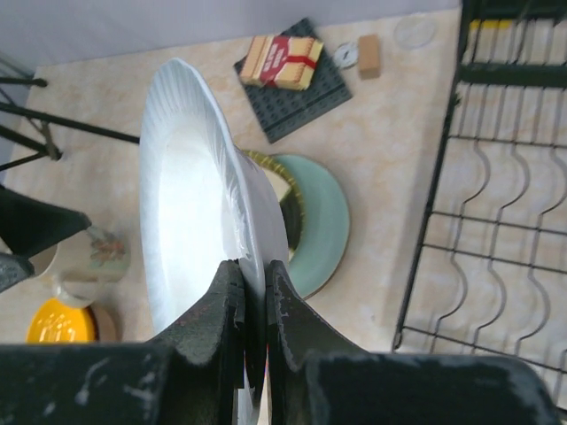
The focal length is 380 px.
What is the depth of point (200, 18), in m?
0.584
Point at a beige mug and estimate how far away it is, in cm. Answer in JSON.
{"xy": [84, 263], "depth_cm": 50.3}
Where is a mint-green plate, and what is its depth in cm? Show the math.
Pixel: (322, 247)
Opposite edges: (308, 158), (324, 284)
Apparent size = sqrt((324 - 308)**2 + (284 - 158)**2) = 127 px
Real size ~ 15.8 cm
Depth = focal length * real size / apparent size = 380 * 15.8 / 127 = 47.3 cm
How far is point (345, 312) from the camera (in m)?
0.451
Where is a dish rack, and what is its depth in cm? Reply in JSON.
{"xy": [523, 291], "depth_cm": 38.0}
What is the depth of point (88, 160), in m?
0.675
